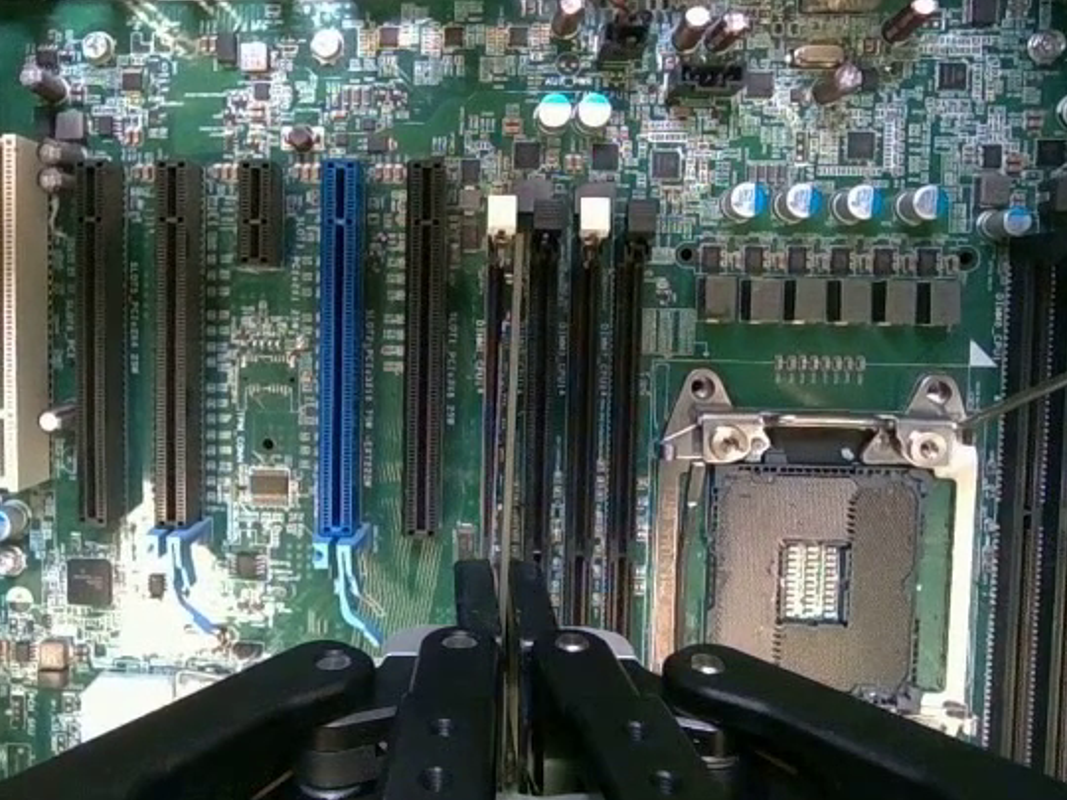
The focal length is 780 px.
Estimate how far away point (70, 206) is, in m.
0.197
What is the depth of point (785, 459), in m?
0.187
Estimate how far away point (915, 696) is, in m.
0.188
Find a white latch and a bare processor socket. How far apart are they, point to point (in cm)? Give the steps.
White latch: at (502, 218), depth ≈ 17.3 cm
Bare processor socket: at (815, 558), depth ≈ 18.8 cm
Gap across the image ≈ 11.1 cm
Depth gap = 18.8 − 17.3 = 1.5 cm
Distance = √(gap across the image² + depth gap²) = √(11.1² + 1.5²) = 11.2 cm
